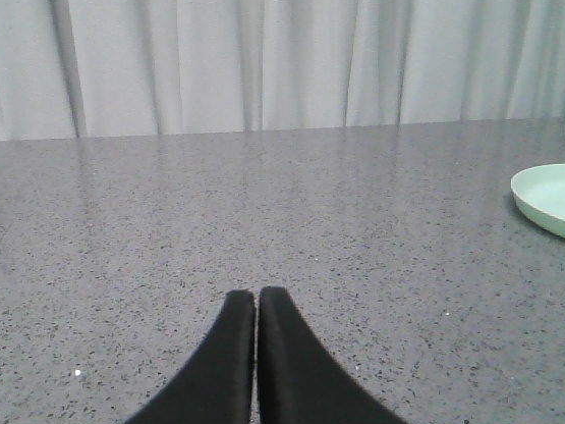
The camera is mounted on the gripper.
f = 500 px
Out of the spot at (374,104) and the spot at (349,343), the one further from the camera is the spot at (374,104).
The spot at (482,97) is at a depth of 804 millimeters.
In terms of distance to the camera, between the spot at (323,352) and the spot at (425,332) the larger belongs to the spot at (425,332).
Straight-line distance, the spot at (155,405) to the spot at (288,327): 33 millimeters.
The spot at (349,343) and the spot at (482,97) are 629 millimeters apart.
